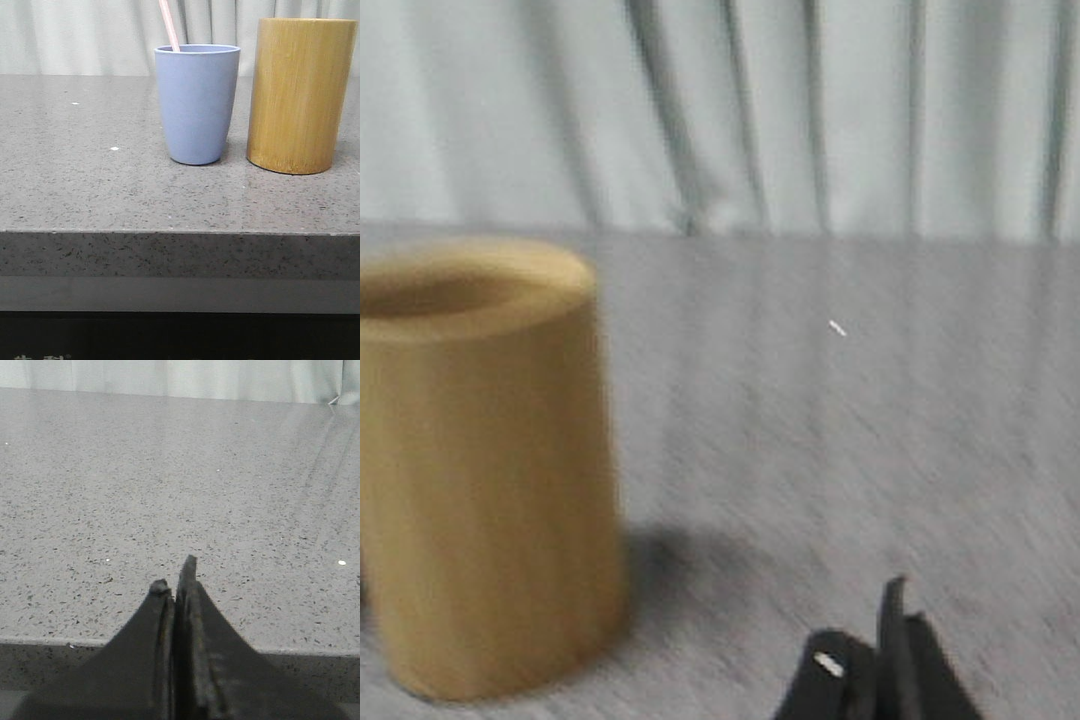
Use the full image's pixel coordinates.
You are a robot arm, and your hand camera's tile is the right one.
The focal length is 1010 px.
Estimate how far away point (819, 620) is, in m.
0.36
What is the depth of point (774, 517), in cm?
42.1
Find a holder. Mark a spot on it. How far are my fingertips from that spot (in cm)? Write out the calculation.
Where the fingertips would meet: at (879, 704), depth ≈ 11.7 cm
Holder: at (465, 465), depth ≈ 28.2 cm
Forward = object depth - fingertip depth = 28.2 - 11.7 = 16.5 cm
Right of the fingertips ≈ -11.0 cm
Down from the fingertips ≈ -2.1 cm
Distance = sqrt(forward^2 + right^2 + down^2) = sqrt(16.5^2 + (-11.0)^2 + (-2.1)^2) = 19.9 cm
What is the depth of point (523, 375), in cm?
28.0
